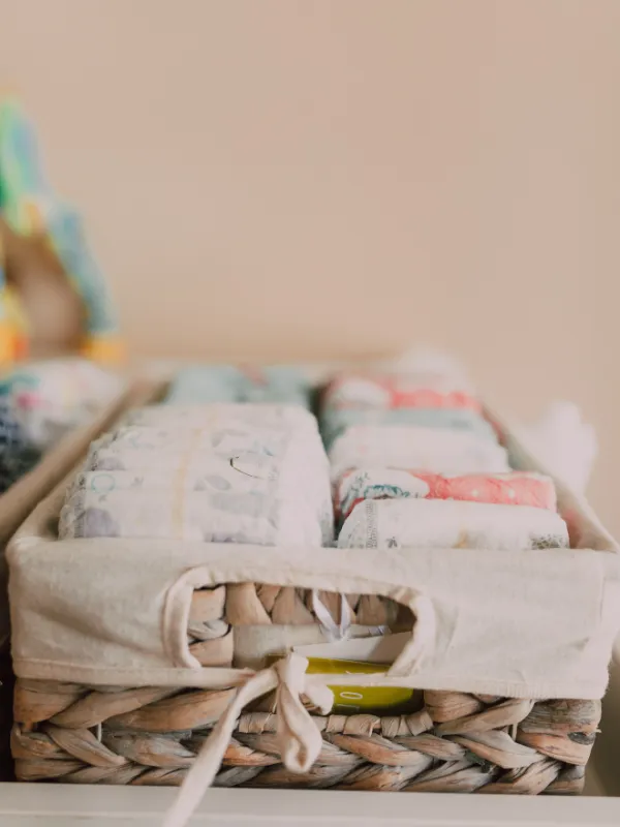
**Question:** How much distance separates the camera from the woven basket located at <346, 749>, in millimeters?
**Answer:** 504 mm

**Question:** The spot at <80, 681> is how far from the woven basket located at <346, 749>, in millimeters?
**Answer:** 117 mm

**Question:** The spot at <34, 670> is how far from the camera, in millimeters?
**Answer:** 494 mm

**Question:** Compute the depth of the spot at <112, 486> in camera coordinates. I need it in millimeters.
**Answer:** 518 mm

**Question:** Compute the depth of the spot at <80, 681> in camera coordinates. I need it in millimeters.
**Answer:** 493 mm

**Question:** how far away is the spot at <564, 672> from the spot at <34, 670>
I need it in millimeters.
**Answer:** 221 mm

